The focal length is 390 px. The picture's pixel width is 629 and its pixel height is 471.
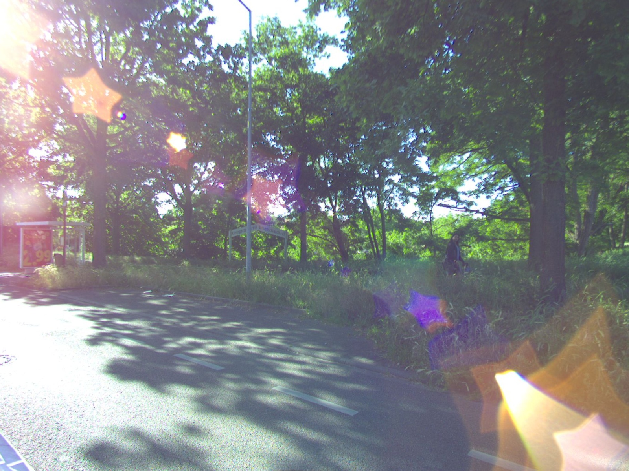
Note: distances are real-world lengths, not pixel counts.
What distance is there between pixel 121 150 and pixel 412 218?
54.5 feet

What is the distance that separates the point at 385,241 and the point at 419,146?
11.6m

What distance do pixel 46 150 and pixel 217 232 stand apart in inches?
511

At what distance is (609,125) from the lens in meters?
6.78

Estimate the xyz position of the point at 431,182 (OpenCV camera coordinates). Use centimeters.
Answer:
(750, -335, 2568)

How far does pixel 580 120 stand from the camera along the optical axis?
4.99 metres

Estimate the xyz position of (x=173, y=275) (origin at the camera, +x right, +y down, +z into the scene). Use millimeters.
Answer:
(-4456, 1242, 12214)

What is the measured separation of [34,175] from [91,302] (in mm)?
17967

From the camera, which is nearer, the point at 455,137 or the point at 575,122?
the point at 575,122

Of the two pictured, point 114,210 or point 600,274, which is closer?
point 600,274

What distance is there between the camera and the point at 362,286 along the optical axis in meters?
8.21

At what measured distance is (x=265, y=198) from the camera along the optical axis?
1682 cm

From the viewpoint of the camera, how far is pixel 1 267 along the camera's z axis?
22.3 meters

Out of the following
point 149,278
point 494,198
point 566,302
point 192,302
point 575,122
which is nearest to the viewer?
point 575,122

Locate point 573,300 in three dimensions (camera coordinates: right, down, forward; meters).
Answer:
(3.39, 0.82, 5.32)

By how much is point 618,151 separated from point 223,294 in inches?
346

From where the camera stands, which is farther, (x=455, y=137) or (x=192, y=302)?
(x=192, y=302)

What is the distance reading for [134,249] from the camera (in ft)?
107

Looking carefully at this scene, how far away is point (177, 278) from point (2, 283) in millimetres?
8305

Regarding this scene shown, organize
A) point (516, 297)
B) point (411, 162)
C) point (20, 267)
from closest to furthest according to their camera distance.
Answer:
point (516, 297)
point (411, 162)
point (20, 267)

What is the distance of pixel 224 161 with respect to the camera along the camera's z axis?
1252 cm

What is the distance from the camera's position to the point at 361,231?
2550 cm

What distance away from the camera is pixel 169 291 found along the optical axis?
36.8 feet
